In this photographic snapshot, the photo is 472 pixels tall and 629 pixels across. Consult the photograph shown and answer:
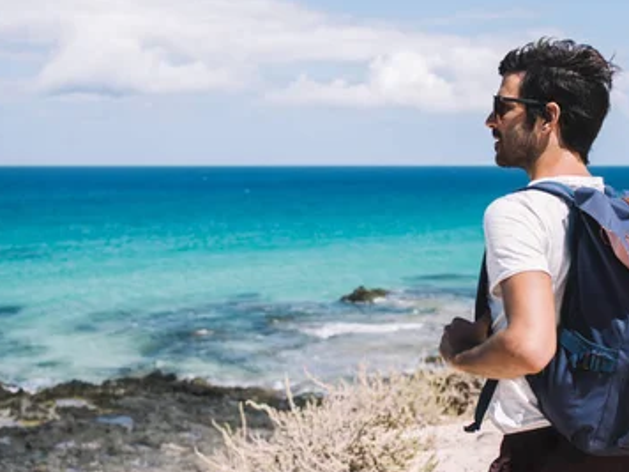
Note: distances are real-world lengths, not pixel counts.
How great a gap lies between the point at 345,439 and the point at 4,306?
1820 centimetres

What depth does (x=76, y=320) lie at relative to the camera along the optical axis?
20.7 metres

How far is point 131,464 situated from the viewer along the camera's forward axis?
10.4 m

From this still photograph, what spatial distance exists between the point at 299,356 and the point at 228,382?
2.09 m

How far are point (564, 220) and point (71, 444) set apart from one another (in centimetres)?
1014

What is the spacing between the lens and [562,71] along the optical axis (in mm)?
2071

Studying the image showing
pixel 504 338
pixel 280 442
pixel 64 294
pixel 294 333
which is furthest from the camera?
pixel 64 294

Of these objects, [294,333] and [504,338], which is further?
[294,333]

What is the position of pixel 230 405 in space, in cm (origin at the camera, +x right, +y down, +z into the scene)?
(-122, 250, 1307)

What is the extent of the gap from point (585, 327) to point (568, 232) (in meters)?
0.22

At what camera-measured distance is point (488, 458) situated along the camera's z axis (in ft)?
20.9

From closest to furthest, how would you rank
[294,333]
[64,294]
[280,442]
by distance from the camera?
[280,442] < [294,333] < [64,294]

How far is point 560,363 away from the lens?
76.9 inches

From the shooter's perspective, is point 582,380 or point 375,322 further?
point 375,322

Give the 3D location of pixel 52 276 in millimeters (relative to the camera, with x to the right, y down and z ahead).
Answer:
(-8383, 1300, 28959)

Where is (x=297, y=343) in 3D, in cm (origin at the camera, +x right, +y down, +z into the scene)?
(-33, 216, 1761)

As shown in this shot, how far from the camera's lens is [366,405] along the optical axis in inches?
263

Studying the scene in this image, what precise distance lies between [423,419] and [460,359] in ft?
18.5

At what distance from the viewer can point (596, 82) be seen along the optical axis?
81.6 inches

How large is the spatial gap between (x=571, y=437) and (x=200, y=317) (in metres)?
19.1

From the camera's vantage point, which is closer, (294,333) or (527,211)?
(527,211)

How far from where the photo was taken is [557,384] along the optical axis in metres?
1.96

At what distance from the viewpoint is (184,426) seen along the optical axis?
1183cm
